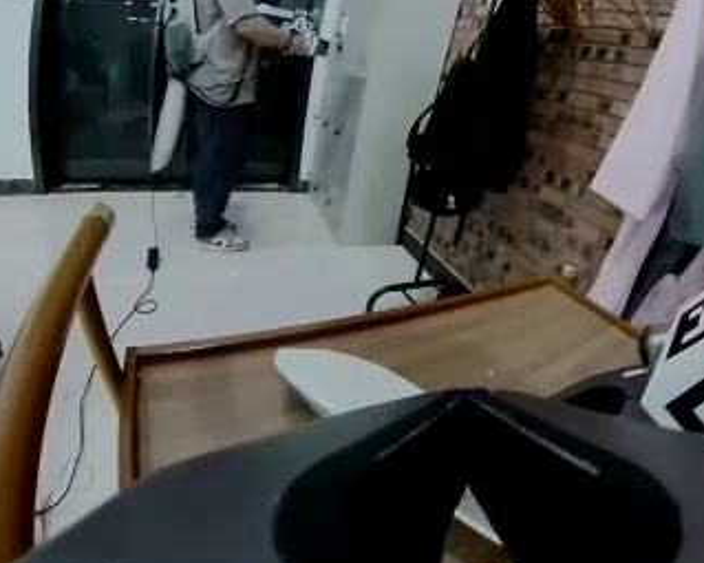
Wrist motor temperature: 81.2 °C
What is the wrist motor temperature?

81.2 °C

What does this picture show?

A gripper's-eye view of a room with a wood-framed surface up close, a person standing near dark glass doors, and clothes and a black bag hanging by a brick-patterned wall.

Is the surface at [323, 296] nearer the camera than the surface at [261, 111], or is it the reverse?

the surface at [323, 296]

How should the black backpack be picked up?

Lift it by its top handle or strap.

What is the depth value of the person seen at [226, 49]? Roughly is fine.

1.2 m

